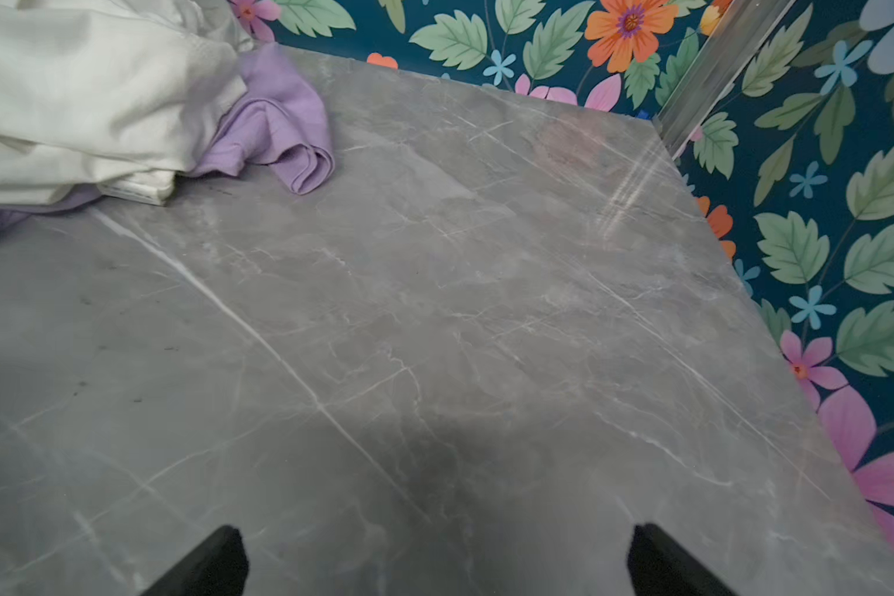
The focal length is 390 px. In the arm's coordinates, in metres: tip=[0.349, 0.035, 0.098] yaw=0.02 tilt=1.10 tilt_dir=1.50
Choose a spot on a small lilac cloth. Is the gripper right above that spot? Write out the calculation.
Small lilac cloth: at (274, 126)
Spot straight below the gripper: (392, 578)
Error right in the picture ≈ -0.092 m
Error up in the picture ≈ 0.229 m
Picture right, in the arm's axes = (cos(yaw), sin(yaw)) = (cos(0.02), sin(0.02)) = (1.000, 0.020)
Picture up, in the arm's axes = (-sin(yaw), cos(yaw)) = (-0.020, 1.000)
Move = error right × picture right + error up × picture up = -0.092 × (1.000, 0.020) + 0.229 × (-0.020, 1.000) = (-0.097, 0.227) m
Target = tip + move = (0.349, 0.035) + (-0.097, 0.227) = (0.252, 0.262) m
Distance to move = √((-0.097)² + 0.227²) = 0.247 m
Lined up (within 0.02 m)? 0.247 ≥ 0.02, so no
